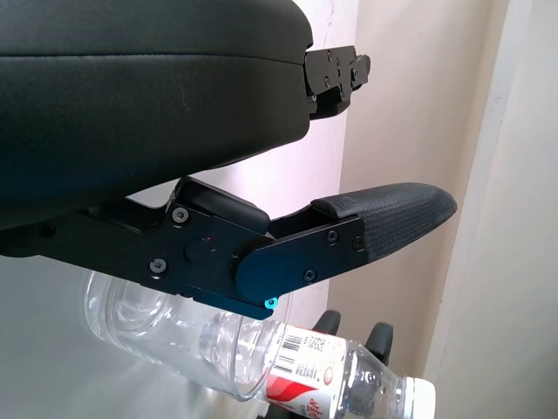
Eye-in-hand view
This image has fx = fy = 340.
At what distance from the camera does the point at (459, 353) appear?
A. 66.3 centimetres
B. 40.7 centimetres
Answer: A.
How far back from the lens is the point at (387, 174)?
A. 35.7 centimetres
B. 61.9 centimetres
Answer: B.
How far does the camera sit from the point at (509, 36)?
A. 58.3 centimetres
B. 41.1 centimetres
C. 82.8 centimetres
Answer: B.
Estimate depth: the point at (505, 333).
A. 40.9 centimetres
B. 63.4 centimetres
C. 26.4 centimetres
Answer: B.
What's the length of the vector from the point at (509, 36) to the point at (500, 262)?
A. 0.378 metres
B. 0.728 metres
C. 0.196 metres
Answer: A.
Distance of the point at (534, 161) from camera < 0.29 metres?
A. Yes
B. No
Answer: B.
